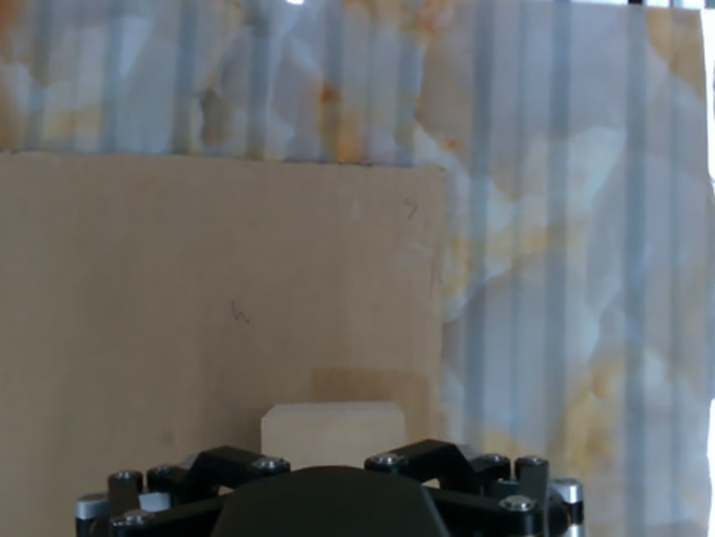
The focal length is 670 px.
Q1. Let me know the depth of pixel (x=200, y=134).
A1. around 36.2 cm

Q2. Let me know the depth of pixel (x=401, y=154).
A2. around 36.2 cm

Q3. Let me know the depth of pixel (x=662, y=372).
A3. around 35.2 cm

